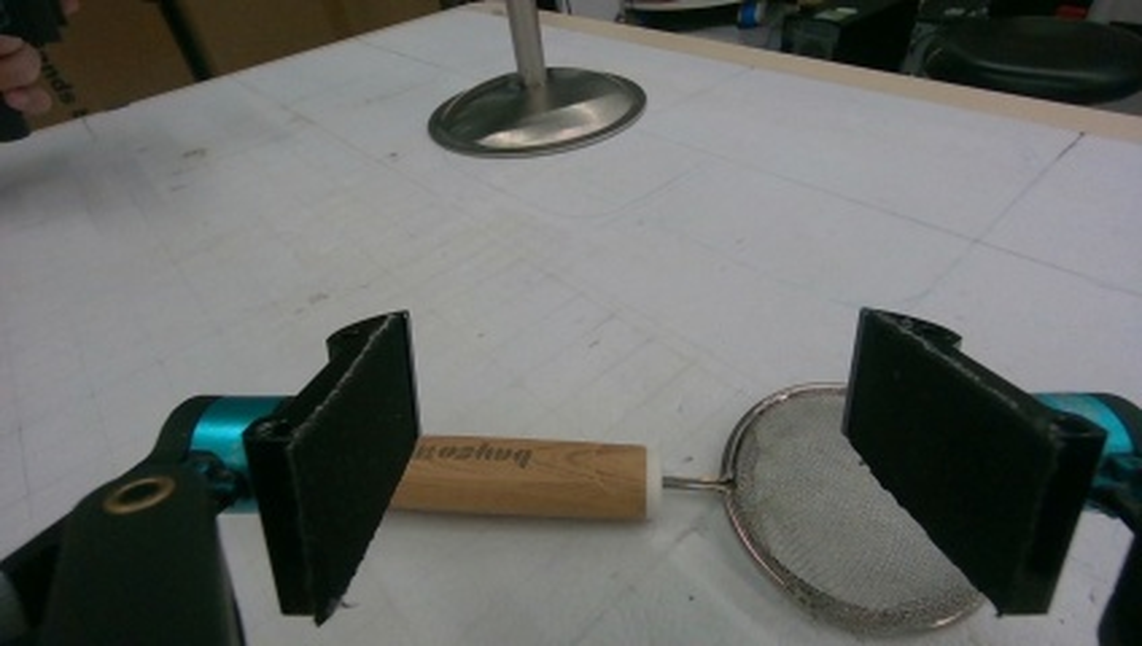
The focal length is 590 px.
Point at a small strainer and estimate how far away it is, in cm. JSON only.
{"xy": [838, 545], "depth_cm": 14.9}
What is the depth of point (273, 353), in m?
0.231
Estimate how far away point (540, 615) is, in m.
0.144
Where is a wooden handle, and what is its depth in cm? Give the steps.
Pixel: (502, 477)
Opposite edges: (524, 515), (527, 440)
Span in the image = √((527 − 524)² + (515 − 440)²) = 75 px
Real span ≈ 2.0 cm
Distance = focal length × real span / span in the image = 590 × 2.0 / 75 = 15.7 cm
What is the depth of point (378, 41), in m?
0.595
